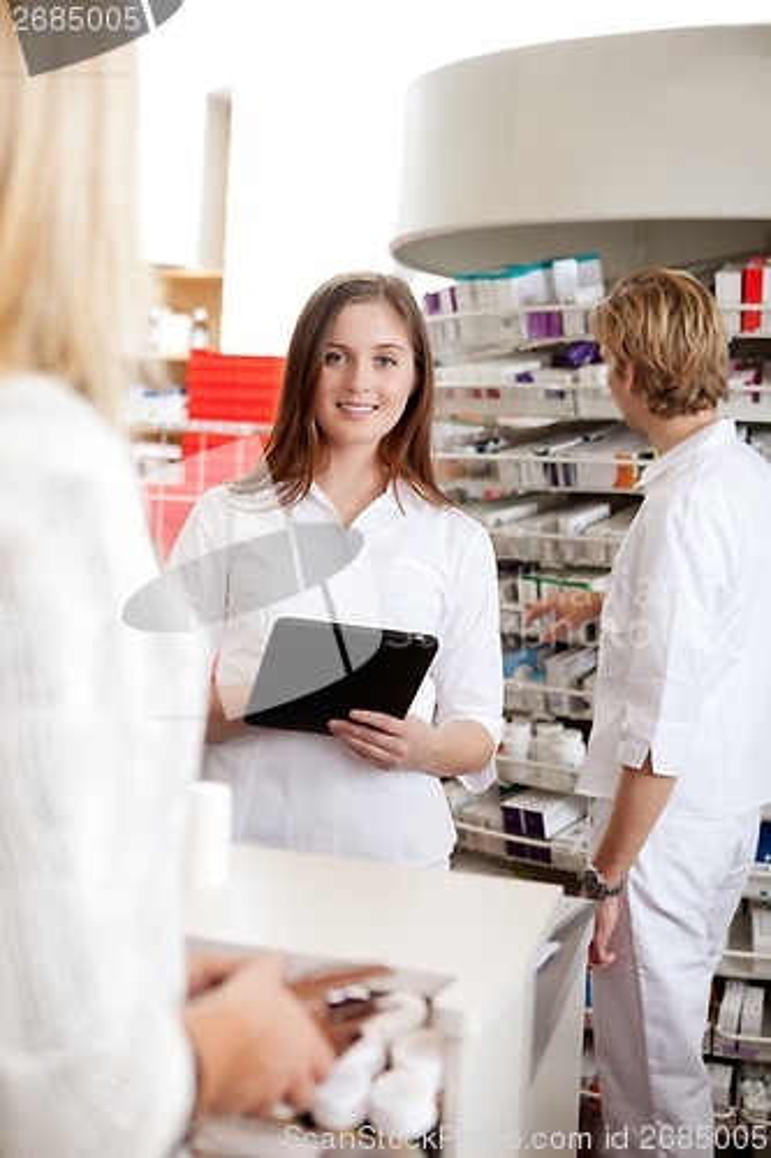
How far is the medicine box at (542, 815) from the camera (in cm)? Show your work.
Endpoints: (501, 804), (582, 816)
Physical size ≈ 14.2 cm
Size in pixels = √((582 - 501)² + (816 - 804)²) = 82 px
Focal length ≈ 1380 px
Depth = focal length · physical size / size in pixels = 1380 · 14.2 / 82 = 239.0 cm
